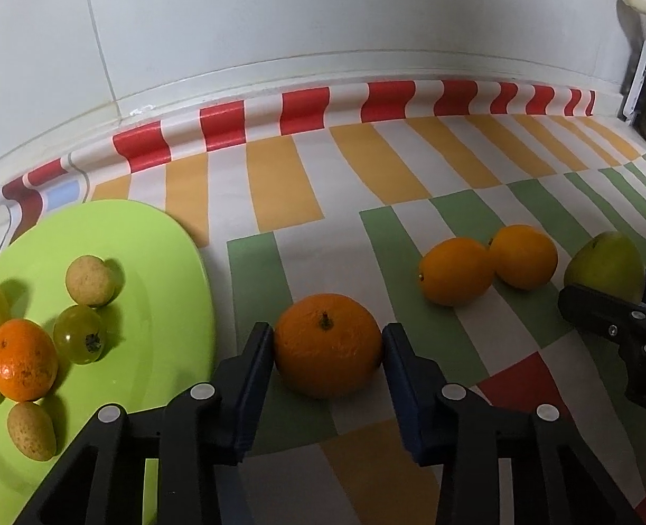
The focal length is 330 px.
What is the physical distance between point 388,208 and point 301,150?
0.09m

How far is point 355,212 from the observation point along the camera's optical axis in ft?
0.62

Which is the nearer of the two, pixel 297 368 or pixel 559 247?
pixel 297 368

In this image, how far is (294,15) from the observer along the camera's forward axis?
19.8cm

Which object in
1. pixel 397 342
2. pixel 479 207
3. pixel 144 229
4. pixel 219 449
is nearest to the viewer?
pixel 219 449

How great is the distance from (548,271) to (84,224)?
0.903 feet

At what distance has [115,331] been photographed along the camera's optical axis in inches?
5.31

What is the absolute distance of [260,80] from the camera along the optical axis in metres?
0.23

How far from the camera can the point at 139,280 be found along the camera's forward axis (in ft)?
0.49

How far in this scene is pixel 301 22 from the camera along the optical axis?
0.669 ft

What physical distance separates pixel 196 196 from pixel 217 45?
0.399ft

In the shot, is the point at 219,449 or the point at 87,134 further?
the point at 87,134

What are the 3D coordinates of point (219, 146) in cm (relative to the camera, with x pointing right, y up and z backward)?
(-8.5, 9.4, -24.3)

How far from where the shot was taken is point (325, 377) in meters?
0.10

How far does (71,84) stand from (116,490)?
28.0 centimetres

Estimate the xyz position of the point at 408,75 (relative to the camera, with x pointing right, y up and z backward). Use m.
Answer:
(0.076, 0.164, -0.246)

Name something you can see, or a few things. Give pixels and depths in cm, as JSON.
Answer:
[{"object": "large orange", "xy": [327, 344], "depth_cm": 10.3}, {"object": "lime-green plate", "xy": [162, 270], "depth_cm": 14.7}]

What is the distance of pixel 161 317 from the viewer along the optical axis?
133mm
